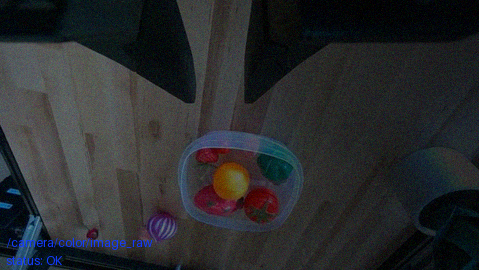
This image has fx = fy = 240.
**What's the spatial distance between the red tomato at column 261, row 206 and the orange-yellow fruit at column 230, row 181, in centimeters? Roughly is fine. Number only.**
6

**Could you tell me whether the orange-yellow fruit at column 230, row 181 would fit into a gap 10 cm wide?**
Yep.

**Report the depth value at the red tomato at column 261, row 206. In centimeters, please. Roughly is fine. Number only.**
35

